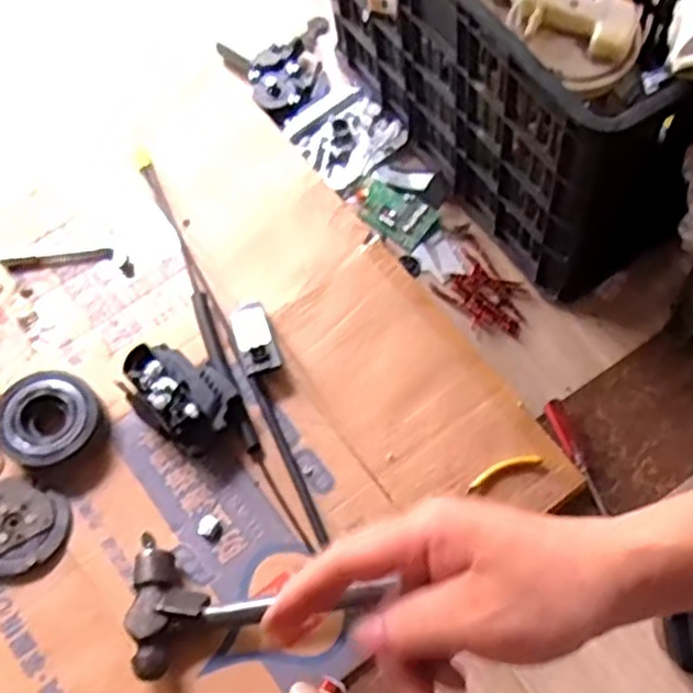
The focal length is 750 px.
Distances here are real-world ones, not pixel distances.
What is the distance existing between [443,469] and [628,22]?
0.449m

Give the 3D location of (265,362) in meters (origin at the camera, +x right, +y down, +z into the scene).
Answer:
(-0.083, 0.021, 0.828)

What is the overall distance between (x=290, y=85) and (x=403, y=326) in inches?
15.12

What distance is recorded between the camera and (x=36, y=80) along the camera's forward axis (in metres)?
1.169

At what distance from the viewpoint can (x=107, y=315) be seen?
0.926m

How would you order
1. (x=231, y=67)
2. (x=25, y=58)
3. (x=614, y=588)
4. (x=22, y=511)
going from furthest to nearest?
1. (x=25, y=58)
2. (x=231, y=67)
3. (x=22, y=511)
4. (x=614, y=588)

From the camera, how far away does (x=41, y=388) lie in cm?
84.7

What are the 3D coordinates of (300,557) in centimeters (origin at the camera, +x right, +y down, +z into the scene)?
(-4.6, 21.5, 75.5)

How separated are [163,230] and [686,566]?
0.801 m

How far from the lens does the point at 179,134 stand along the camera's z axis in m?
1.012

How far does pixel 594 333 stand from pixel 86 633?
0.625 metres

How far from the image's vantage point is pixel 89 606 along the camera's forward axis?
0.765 m

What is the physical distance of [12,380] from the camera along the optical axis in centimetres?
90.1

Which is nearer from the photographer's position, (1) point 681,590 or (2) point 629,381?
(1) point 681,590

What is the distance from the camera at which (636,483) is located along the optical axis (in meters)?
0.762

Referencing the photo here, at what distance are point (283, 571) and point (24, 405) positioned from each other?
0.325 metres

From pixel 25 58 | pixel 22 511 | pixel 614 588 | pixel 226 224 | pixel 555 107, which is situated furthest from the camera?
pixel 25 58

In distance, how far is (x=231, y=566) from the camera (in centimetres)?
76.7

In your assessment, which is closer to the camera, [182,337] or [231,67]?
[182,337]

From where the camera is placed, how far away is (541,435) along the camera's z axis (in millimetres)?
763

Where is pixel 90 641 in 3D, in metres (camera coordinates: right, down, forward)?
(-0.249, 0.292, 0.748)

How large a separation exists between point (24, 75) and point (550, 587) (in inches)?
44.32

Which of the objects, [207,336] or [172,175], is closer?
[207,336]
